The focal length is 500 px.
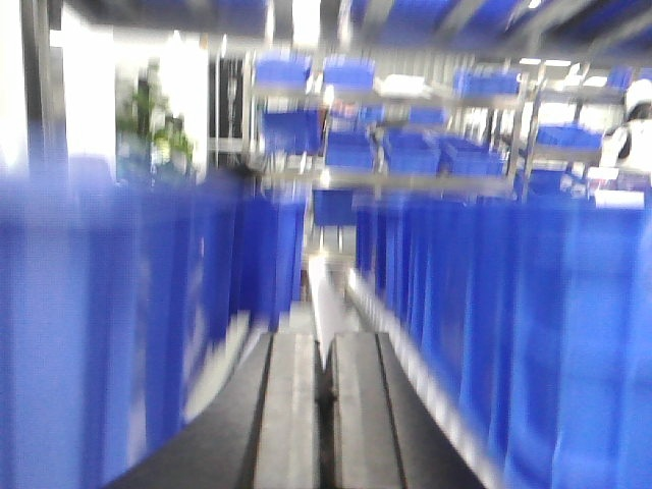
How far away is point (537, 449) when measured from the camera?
26.0cm

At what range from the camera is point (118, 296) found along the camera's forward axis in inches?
8.65

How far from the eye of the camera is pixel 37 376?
20.1 centimetres

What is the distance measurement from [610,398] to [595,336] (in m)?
0.030

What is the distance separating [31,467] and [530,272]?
25.3cm

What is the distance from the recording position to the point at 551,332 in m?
0.252

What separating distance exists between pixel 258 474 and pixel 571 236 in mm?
217

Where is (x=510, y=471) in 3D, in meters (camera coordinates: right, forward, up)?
(0.108, 0.279, -0.138)

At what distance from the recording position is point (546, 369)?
256 millimetres

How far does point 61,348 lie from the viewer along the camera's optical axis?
0.200 meters

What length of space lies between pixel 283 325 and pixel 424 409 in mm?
574

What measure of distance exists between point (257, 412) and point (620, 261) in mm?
205

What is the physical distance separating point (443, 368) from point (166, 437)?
24.9 centimetres

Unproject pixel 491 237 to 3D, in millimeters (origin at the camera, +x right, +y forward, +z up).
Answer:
(117, 333, -11)

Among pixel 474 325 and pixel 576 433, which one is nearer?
pixel 576 433

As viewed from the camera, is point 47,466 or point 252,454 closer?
point 252,454

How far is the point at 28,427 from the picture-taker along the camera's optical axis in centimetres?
20.2

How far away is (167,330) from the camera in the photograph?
0.289m

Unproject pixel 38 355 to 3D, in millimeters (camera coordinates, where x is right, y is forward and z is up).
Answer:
(-109, 200, -53)

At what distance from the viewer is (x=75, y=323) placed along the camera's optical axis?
0.201 m

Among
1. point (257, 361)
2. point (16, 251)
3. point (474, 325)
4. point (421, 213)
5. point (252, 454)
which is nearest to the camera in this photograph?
point (252, 454)

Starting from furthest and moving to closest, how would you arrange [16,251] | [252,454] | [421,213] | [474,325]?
1. [421,213]
2. [474,325]
3. [16,251]
4. [252,454]

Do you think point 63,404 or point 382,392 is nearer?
point 382,392
